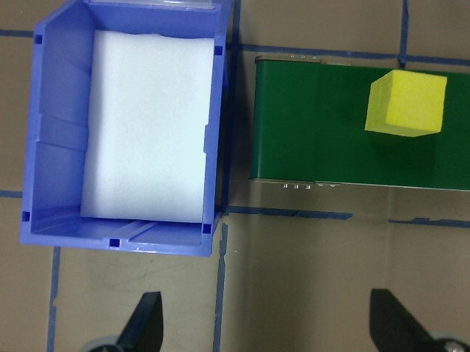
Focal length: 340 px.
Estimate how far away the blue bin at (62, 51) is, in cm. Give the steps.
Real span: about 19.8 cm
Edges: (29, 117), (218, 128)
Apparent span = sqrt((218 - 29)^2 + (128 - 117)^2) = 189 px
Depth = focal length * real span / apparent span = 340 * 19.8 / 189 = 35.6 cm
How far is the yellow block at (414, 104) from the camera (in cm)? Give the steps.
Real span: about 8.0 cm
Edges: (369, 98), (443, 108)
Apparent span = sqrt((443 - 369)^2 + (108 - 98)^2) = 75 px
Depth = focal length * real span / apparent span = 340 * 8.0 / 75 = 36.3 cm
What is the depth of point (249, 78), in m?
0.490
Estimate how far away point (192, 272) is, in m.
0.489
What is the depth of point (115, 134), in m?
0.459
